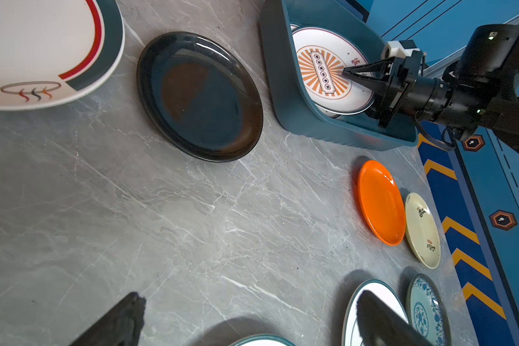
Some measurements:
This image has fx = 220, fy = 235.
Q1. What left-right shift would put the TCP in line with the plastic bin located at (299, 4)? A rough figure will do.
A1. Probably 0.09m to the right.

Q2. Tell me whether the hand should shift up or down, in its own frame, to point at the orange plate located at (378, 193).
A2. In the end effector's frame, pointing straight at the orange plate located at (378, 193) requires the gripper to move down.

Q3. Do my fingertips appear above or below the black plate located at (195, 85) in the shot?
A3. The fingertips appear below the black plate located at (195, 85) in the shot.

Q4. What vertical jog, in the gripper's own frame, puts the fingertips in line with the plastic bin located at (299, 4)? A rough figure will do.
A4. The TCP, moving up or down in the tool frame to center on the plastic bin located at (299, 4), needs to go 0.17m up.

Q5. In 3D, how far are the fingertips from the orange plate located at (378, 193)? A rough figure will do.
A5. About 0.43m.

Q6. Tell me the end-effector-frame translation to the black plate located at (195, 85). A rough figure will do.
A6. Measured from the fingertips in the tool frame, the black plate located at (195, 85) lies 0.06m to the left, 0.06m up and 0.23m forward.

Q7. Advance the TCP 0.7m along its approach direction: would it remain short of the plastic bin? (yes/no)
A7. No

